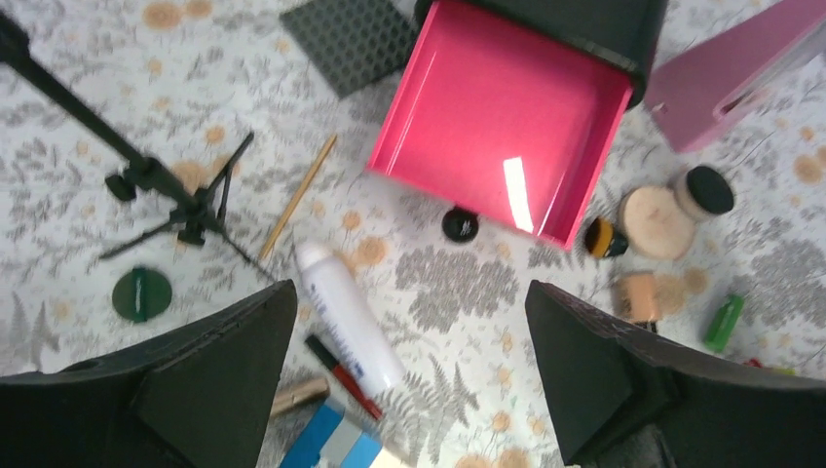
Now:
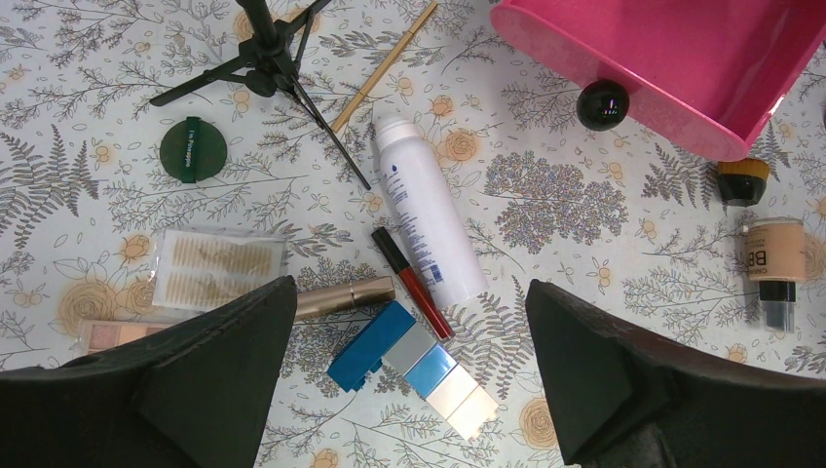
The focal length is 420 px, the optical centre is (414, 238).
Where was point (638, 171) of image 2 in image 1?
[522, 247]
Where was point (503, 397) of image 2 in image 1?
[435, 463]
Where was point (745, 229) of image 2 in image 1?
[616, 280]
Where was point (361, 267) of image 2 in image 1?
[300, 370]
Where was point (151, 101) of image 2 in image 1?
[100, 258]
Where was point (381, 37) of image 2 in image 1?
[293, 170]
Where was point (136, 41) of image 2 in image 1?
[82, 206]
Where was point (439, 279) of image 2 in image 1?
[362, 374]
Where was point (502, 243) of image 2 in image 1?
[416, 328]
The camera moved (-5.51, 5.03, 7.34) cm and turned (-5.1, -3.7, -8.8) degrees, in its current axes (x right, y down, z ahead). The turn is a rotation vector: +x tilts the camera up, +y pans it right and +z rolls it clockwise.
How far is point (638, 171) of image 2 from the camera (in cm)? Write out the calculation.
Same point in image 1: (522, 247)
Lens distortion: small
With the camera's turn undone = (522, 247) rotated by (5.1, 3.7, 8.8) degrees = (552, 228)
Parallax in x = 552 - 638 = -86 px
Pixels from centre = 552 - 414 = 138 px
Depth = (focal length * move right - pixels from centre * move ahead) / parallax = (420 * (-5.51) - 138 * 7.34) / (-86) = (-2314.2 - 1012.92) / (-86) = -3327.12 / (-86) = 38.7 cm
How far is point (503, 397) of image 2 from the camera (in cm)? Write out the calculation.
Same point in image 1: (435, 463)
Lens distortion: small
With the camera's turn undone = (435, 463) rotated by (5.1, 3.7, 8.8) degrees = (430, 420)
Parallax in x = 430 - 503 = -73 px
Pixels from centre = 430 - 414 = 16 px
Depth = (focal length * move right - pixels from centre * move ahead) / parallax = (420 * (-5.51) - 16 * 7.34) / (-73) = (-2314.2 - 117.44) / (-73) = -2431.64 / (-73) = 33.3 cm
